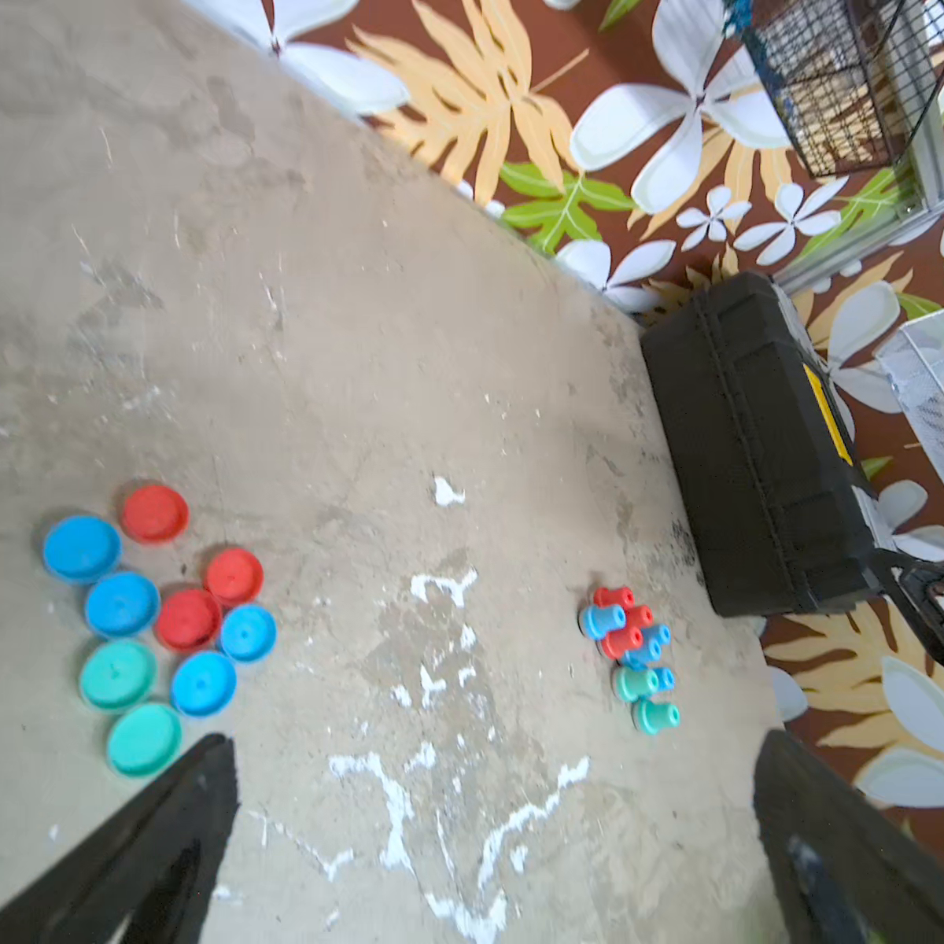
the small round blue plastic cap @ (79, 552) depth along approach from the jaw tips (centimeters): 12
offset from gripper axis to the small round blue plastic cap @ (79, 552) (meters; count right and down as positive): -0.17, 0.04
